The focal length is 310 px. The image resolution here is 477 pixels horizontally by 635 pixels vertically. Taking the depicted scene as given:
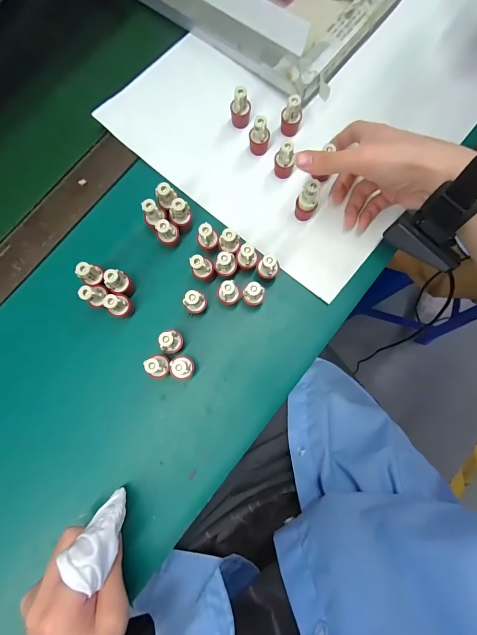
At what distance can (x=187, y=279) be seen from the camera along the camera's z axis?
34.9 centimetres

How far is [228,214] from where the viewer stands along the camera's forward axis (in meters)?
0.358

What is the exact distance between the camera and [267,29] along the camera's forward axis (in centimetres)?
35.6

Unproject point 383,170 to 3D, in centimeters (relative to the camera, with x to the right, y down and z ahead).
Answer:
(12.3, -12.4, 26.2)

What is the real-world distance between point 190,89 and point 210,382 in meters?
0.353

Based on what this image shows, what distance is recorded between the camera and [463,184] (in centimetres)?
23.7

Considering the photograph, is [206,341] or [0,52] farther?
[0,52]

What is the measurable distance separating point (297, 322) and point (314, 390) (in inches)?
5.39

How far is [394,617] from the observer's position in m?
0.180

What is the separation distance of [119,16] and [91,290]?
40.6cm

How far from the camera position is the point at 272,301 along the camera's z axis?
33.8cm

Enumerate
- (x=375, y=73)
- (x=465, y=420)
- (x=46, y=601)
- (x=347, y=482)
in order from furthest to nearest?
(x=465, y=420) → (x=375, y=73) → (x=347, y=482) → (x=46, y=601)

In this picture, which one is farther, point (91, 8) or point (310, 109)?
point (91, 8)

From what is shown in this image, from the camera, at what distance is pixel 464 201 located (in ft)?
0.787

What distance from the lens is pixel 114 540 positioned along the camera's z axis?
0.266 meters

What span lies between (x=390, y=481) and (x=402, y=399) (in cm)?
85.5

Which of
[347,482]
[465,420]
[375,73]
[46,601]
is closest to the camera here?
[46,601]

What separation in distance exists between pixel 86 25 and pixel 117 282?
0.393 m

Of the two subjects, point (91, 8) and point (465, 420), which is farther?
point (465, 420)

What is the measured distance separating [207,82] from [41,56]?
240 millimetres

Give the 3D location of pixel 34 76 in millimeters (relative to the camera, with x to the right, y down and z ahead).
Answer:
(-271, -321, 412)

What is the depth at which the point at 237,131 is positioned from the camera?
0.374 metres

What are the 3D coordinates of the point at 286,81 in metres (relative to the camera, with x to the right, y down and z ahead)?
(0.056, -0.271, 0.356)
